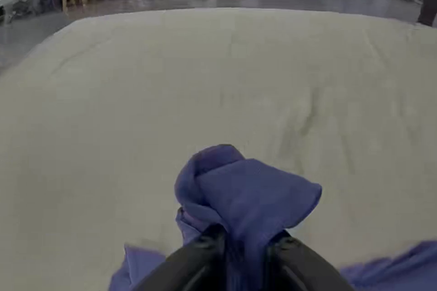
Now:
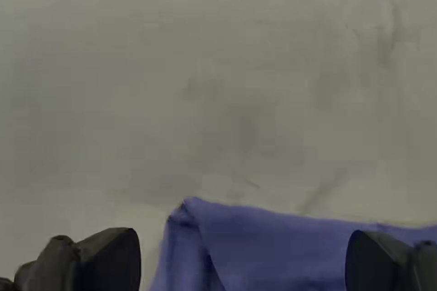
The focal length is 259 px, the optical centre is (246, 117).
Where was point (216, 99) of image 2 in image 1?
[157, 193]
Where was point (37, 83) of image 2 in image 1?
[38, 185]
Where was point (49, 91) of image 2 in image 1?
[47, 191]
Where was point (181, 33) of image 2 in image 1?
[136, 146]
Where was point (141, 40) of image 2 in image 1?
[109, 154]
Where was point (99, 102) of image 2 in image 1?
[81, 199]
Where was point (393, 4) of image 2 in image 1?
[319, 84]
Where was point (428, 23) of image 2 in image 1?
[353, 91]
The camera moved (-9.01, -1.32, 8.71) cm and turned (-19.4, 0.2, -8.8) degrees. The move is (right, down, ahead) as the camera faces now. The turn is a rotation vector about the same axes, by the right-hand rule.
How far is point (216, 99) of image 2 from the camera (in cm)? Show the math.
In image 1: (157, 193)
Lens distortion: too large to triangulate
Depth by eye ~ 22.5 cm
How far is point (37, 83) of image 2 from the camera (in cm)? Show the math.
In image 1: (38, 185)
Lens distortion: too large to triangulate
Depth by eye ~ 21.3 cm
